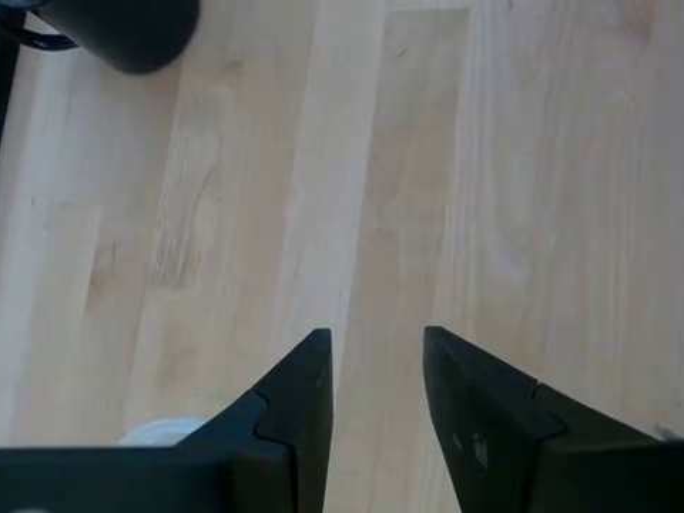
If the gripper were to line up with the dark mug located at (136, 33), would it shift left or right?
I'm going with left.
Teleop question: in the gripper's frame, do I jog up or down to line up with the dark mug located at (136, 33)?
Move up.
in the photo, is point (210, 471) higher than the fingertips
No.
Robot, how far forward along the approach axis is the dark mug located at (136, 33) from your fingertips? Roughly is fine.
Estimated 22 centimeters.
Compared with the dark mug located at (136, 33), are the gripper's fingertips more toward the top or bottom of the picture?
The gripper's fingertips are closer to the bottom edge than the dark mug located at (136, 33).
